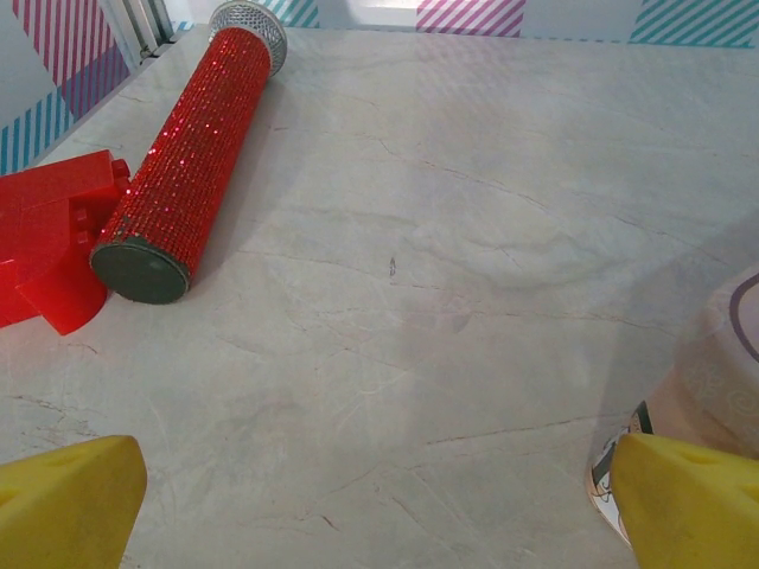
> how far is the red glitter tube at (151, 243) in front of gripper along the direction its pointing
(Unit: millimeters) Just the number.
97
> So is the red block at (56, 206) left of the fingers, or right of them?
left
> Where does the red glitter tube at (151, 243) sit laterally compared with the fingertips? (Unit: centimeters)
8.5 to the left
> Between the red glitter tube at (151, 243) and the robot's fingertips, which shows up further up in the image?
the red glitter tube at (151, 243)
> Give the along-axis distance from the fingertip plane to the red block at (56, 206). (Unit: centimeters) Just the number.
12.1
